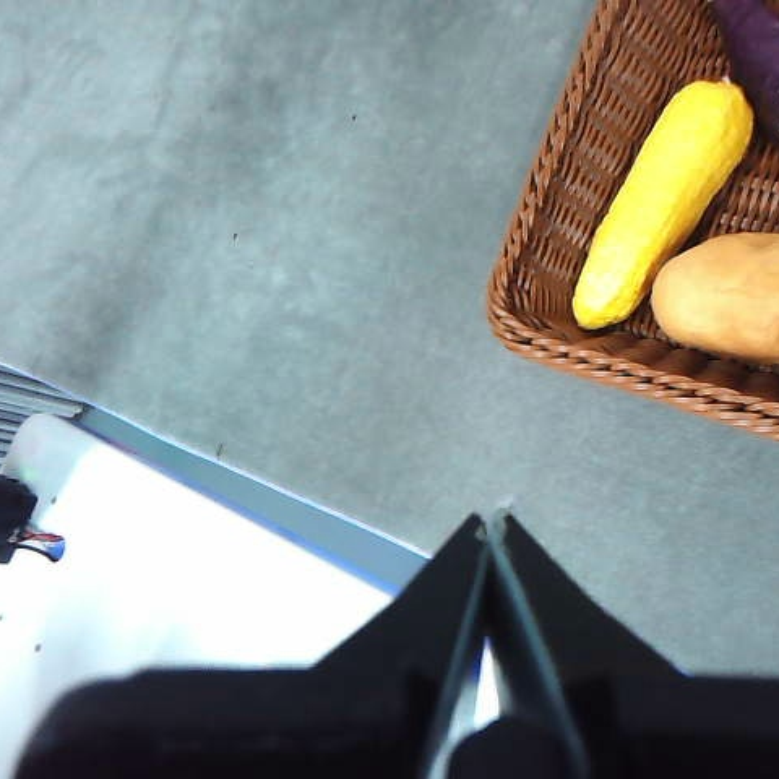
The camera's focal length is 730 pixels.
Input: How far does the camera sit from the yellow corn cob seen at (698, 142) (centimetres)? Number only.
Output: 34
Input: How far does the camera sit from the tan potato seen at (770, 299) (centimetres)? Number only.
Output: 30
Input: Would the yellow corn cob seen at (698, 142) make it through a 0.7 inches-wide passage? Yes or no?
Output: No
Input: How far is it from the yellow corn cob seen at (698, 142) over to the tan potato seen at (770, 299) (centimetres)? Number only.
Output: 9
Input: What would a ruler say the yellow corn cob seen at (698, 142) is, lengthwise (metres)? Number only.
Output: 0.13
